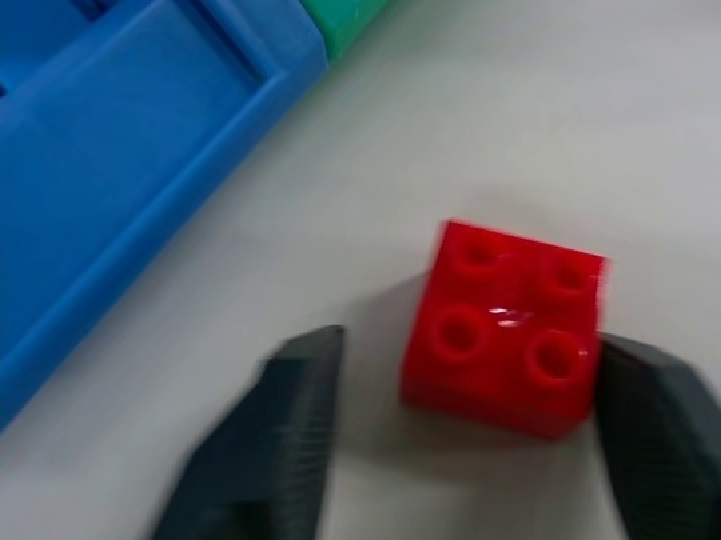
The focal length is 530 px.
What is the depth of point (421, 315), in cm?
9.4
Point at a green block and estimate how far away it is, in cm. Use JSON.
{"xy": [342, 15], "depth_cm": 11.3}
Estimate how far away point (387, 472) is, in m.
0.098
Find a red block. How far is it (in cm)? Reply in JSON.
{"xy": [502, 351], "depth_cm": 9.2}
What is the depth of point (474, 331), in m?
0.091
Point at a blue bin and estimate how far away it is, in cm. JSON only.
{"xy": [138, 98], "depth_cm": 8.4}
